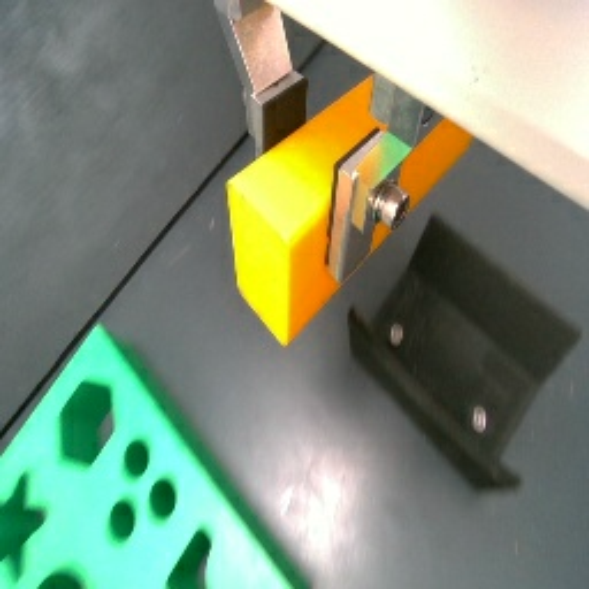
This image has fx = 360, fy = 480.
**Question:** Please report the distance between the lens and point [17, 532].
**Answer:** Somewhere near 280 millimeters.

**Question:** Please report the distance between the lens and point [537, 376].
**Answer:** Somewhere near 264 millimeters.

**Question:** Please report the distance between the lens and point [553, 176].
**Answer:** Somewhere near 62 millimeters.

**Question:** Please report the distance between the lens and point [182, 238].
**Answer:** Somewhere near 375 millimeters.

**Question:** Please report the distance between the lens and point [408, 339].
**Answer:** Somewhere near 293 millimeters.

